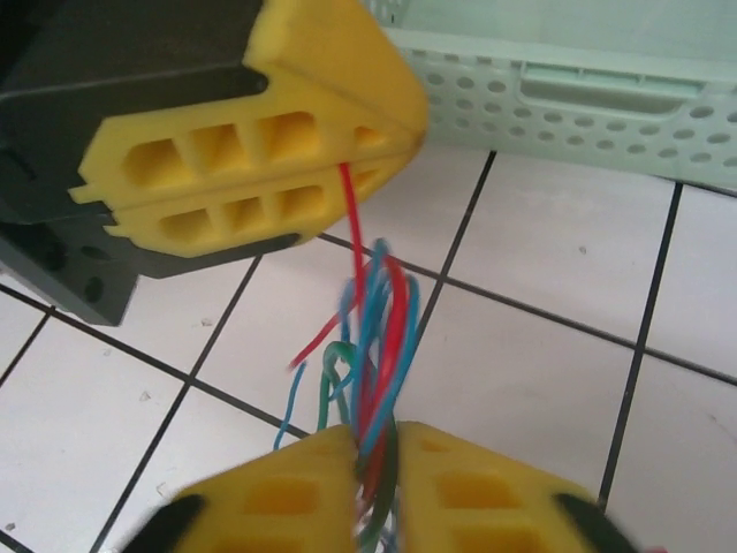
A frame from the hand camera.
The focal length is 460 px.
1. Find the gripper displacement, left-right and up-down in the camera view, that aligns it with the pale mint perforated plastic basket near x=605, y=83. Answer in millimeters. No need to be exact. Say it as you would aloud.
ninety-five millimetres to the right; sixty-two millimetres up
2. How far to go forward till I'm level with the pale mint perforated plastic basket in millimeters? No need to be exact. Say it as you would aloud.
one hundred thirty-four millimetres
